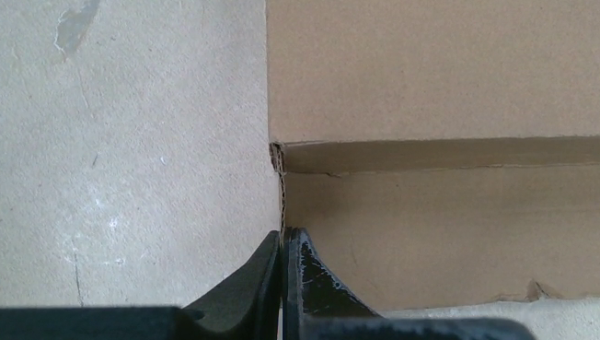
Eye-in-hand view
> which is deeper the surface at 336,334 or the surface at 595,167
the surface at 595,167
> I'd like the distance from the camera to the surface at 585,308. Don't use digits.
seventeen centimetres
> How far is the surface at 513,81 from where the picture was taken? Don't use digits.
twelve centimetres
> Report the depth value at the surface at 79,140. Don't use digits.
eighteen centimetres
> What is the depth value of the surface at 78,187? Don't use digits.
seventeen centimetres
